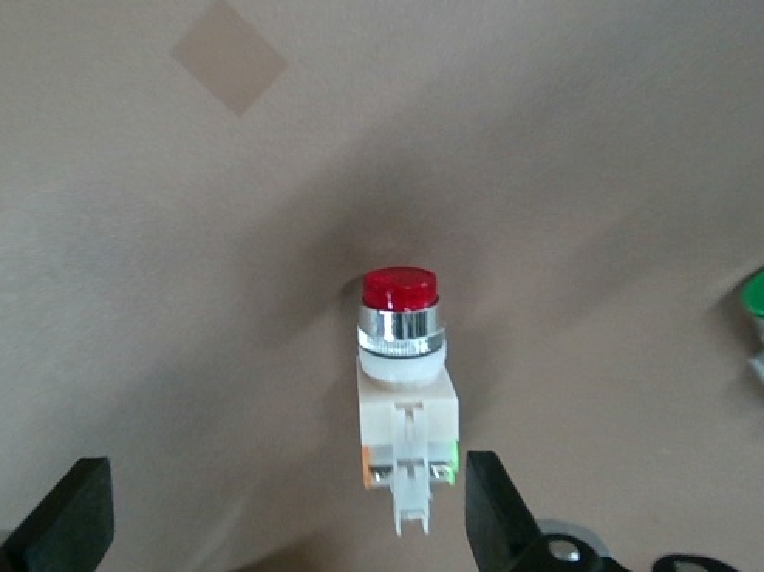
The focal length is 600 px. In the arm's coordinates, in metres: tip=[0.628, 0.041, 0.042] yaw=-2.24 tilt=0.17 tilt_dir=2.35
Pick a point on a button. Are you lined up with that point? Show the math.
Button: pixel (405, 388)
Going straight down, the gripper lands at: (303, 379)
Error right in the image ≈ 0.033 m
Error up in the image ≈ 0.011 m
Image right, in the arm's axes = (cos(yaw), sin(yaw)) = (cos(-2.24), sin(-2.24)) = (-0.620, -0.784)
Image up, in the arm's axes = (-sin(yaw), cos(yaw)) = (0.784, -0.620)
Move = error right × image right + error up × image up = 0.033 × (-0.620, -0.784) + 0.011 × (0.784, -0.620) = (-0.012, -0.033) m
Target = tip + move = (0.628, 0.041) + (-0.012, -0.033) = (0.616, 0.008) m
Length of the move = √((-0.012)² + (-0.033)²) = 0.035 m
Lined up (within 0.02 m)? 0.035 ≥ 0.02, so no
